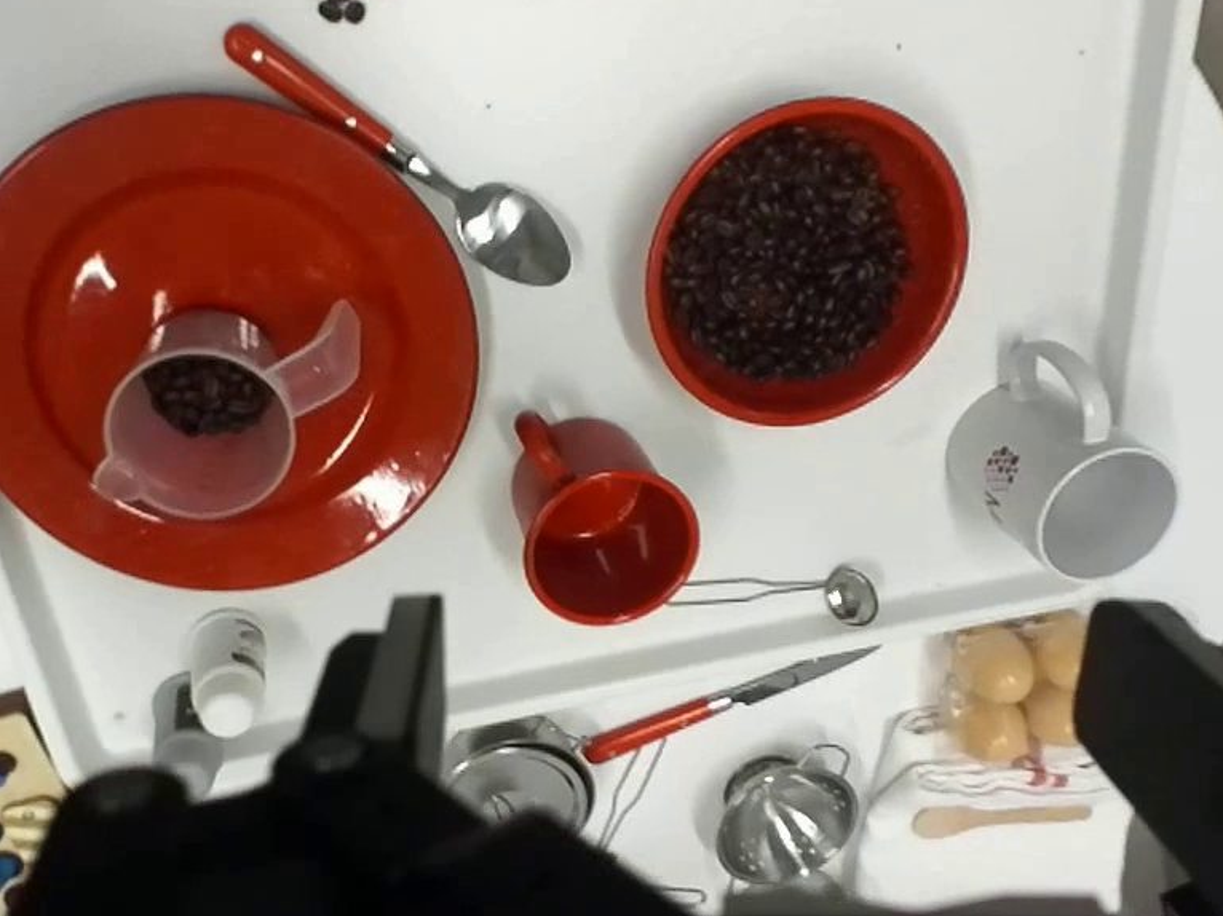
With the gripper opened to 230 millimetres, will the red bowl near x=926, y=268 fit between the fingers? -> Yes
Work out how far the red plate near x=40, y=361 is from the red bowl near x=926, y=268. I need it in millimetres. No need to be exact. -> 447 millimetres
